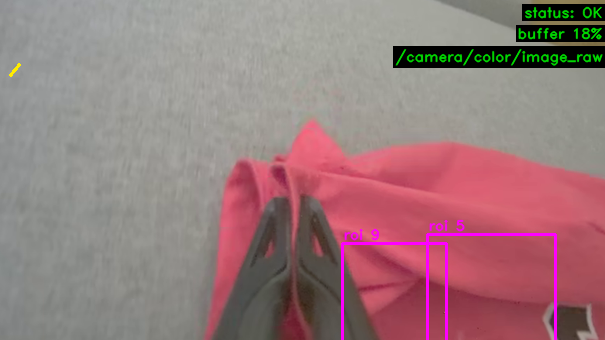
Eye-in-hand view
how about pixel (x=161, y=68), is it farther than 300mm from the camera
No
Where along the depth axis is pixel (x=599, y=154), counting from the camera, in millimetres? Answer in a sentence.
Pixel (x=599, y=154) has a depth from the camera of 262mm.
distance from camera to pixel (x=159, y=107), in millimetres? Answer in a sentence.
The image puts pixel (x=159, y=107) at a depth of 149mm.
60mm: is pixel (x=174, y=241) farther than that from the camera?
Yes
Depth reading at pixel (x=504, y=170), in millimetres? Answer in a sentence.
The scene depth at pixel (x=504, y=170) is 178mm.
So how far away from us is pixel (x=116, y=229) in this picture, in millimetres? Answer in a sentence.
The camera sees pixel (x=116, y=229) at a depth of 119mm.
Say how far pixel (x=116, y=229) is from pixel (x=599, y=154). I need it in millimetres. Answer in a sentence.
From pixel (x=116, y=229) to pixel (x=599, y=154) it is 304mm.
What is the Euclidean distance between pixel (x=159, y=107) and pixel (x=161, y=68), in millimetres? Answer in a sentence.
The estimated distance from pixel (x=161, y=68) to pixel (x=159, y=107) is 22mm.
